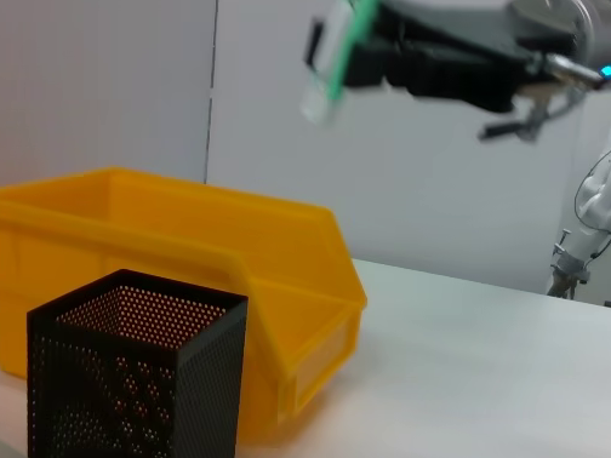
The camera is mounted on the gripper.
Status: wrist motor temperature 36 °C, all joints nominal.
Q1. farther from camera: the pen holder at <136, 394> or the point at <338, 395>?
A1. The point at <338, 395>.

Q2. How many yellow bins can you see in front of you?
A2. I can see one yellow bin.

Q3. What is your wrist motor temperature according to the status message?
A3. My wrist motor temperature is 36 °C.

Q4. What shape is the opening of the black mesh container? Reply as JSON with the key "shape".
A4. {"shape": "square"}

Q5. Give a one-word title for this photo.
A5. Containers

